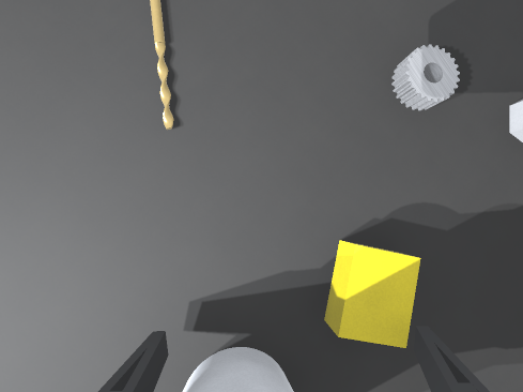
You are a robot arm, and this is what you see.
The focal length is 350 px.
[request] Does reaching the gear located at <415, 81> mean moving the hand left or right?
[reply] Right, no doubt.
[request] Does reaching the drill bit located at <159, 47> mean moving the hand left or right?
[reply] Left, no doubt.
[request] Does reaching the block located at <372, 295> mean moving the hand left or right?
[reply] Right, no doubt.
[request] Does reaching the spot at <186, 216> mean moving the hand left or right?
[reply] Left, no doubt.
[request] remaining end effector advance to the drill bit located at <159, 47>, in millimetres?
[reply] Roughly 54 mm.
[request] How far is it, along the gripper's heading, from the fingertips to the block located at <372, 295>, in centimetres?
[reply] Roughly 1.0 cm.
